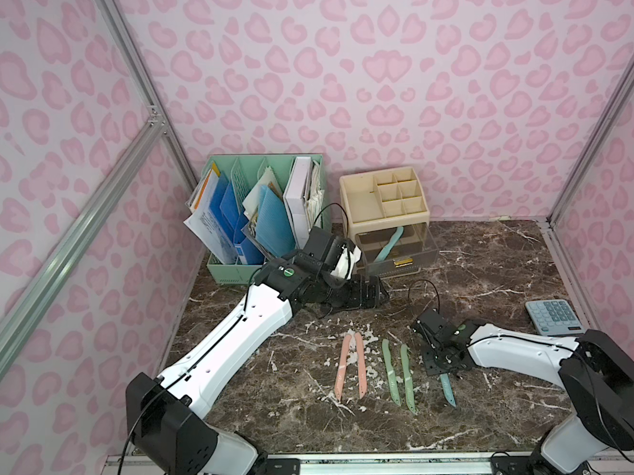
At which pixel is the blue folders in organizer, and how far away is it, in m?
(229, 220), 0.997 m
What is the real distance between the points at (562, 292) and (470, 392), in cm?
43.3
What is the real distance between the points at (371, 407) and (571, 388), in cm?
49.5
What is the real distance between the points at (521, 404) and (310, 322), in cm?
56.7
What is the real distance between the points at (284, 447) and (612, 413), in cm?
64.5
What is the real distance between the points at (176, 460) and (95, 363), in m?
0.497
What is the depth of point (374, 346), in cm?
94.3
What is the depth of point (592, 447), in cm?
53.5
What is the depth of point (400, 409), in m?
0.843
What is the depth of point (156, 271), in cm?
98.0
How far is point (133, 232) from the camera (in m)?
0.882
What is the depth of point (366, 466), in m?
0.771
